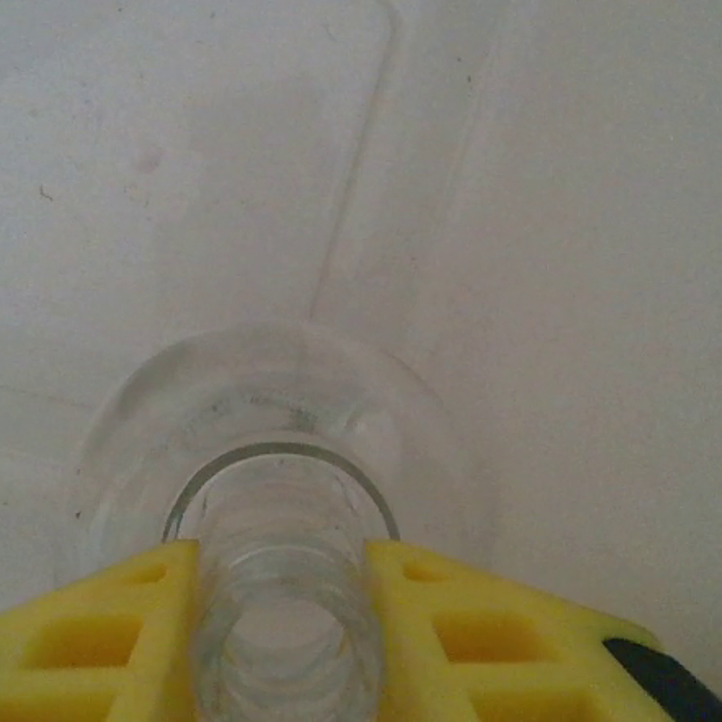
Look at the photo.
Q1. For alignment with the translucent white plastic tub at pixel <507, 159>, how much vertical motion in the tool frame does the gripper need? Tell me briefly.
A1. Jog 4.1 cm up.

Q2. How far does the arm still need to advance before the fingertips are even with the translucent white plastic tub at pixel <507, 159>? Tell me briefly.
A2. 9.7 cm from the fingertips.

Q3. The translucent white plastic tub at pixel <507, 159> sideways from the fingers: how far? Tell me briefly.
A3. 5.7 cm to the right, roughly.

